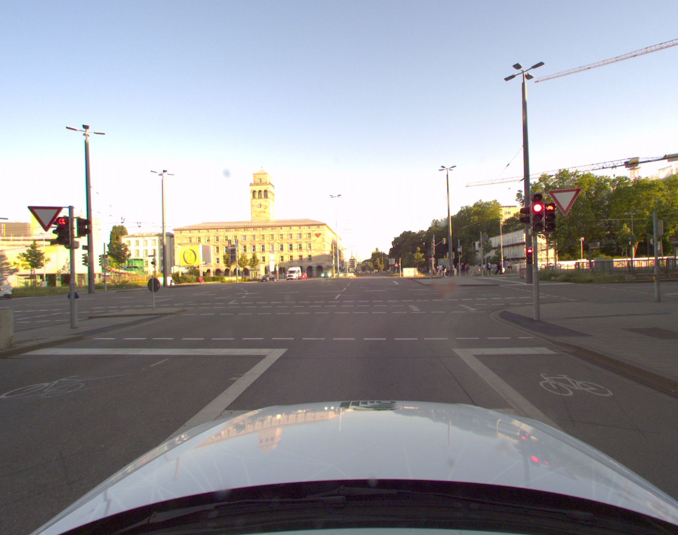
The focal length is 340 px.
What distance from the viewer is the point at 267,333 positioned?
27.9 ft

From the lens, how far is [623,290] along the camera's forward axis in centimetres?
1713

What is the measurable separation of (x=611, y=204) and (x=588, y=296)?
267 ft

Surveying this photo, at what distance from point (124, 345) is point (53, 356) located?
3.82ft

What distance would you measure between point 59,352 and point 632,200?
83.4 metres

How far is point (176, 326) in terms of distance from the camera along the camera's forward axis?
10.1 m

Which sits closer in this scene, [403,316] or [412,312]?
[403,316]

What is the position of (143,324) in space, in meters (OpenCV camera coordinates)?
(-5.74, 1.68, 10.62)

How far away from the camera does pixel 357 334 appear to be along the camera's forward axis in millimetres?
8181

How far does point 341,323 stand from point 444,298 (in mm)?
8140

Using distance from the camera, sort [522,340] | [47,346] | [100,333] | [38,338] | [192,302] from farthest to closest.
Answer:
1. [192,302]
2. [100,333]
3. [38,338]
4. [47,346]
5. [522,340]

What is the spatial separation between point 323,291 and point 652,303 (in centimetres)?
1709

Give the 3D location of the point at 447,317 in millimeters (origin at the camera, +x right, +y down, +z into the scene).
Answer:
(3480, 1584, 10694)

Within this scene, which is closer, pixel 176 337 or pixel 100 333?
pixel 176 337

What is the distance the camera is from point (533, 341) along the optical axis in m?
7.02

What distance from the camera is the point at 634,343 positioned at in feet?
20.2

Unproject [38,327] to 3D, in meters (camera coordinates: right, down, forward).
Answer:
(-9.09, 1.81, 11.17)

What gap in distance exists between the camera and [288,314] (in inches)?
484

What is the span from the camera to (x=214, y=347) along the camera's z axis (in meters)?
7.10

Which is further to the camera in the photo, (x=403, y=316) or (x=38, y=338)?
(x=403, y=316)

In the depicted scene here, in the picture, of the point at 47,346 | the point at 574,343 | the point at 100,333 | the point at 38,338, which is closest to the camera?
the point at 574,343

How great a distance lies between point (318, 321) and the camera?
1038cm

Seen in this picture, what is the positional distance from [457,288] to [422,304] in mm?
8844
